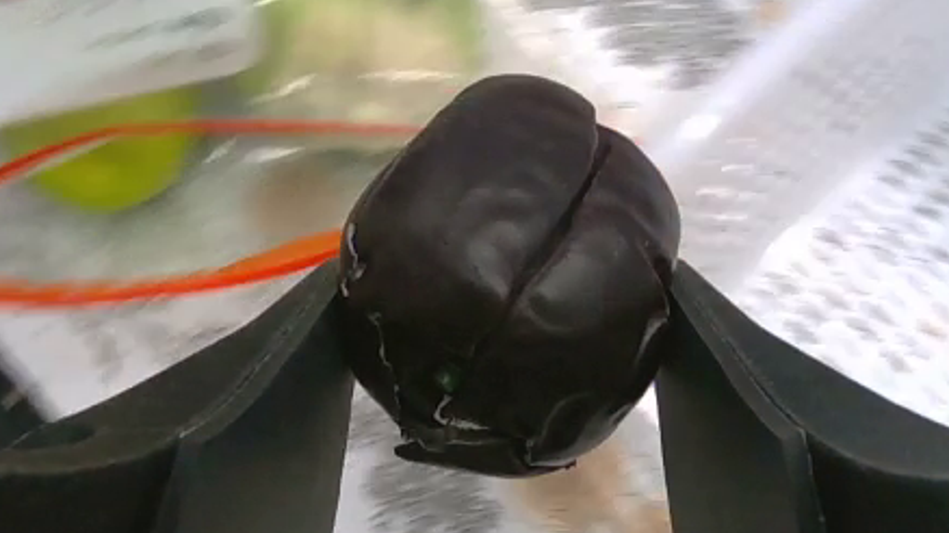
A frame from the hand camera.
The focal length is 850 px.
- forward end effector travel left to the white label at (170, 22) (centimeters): 12
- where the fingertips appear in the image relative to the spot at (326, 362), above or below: above
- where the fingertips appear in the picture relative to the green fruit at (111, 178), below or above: below
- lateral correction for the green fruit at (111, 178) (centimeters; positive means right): -14
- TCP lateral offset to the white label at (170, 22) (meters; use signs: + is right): -0.11
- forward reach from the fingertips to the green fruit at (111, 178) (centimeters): 11
